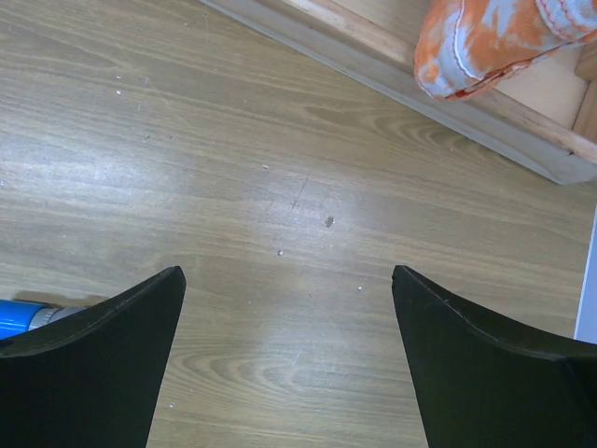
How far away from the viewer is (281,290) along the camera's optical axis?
28.8 centimetres

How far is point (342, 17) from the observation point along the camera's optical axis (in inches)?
9.64

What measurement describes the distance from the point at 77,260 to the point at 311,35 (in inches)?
9.28

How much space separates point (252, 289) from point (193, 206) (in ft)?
0.255

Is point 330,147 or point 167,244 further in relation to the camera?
point 330,147

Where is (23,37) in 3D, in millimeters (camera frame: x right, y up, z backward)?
(-199, 135, -260)

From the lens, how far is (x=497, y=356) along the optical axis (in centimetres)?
6.9

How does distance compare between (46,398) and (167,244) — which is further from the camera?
(167,244)

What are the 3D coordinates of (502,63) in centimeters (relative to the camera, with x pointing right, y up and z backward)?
(10.4, 8.4, -18.8)

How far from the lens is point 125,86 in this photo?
0.888ft

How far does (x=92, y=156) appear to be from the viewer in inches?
10.49

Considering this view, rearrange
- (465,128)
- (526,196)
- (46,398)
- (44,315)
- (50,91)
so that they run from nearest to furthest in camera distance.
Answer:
(46,398) → (44,315) → (50,91) → (465,128) → (526,196)

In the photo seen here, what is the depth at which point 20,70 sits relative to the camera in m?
0.259

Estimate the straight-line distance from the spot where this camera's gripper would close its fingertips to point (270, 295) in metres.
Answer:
0.143

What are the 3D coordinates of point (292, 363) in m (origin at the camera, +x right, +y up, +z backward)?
(-0.007, -0.108, -0.288)

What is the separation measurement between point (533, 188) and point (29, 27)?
0.423 meters

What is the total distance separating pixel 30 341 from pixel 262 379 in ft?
0.754

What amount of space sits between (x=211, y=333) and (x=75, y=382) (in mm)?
207

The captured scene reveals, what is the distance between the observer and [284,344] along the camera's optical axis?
0.288 meters

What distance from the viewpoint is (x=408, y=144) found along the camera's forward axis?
307 mm

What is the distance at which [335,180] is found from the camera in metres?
0.296

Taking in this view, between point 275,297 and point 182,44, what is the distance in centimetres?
20.7

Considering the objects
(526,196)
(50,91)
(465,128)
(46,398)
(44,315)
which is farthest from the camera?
(526,196)

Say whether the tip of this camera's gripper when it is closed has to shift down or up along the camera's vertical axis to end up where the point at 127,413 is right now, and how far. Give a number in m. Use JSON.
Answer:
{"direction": "down", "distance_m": 0.033}

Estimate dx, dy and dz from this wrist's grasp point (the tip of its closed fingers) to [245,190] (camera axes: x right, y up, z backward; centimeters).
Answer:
(-3.7, 4.7, -13.5)

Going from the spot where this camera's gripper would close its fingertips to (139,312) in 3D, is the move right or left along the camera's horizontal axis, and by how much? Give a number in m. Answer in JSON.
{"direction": "left", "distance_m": 0.042}

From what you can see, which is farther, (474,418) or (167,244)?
(167,244)
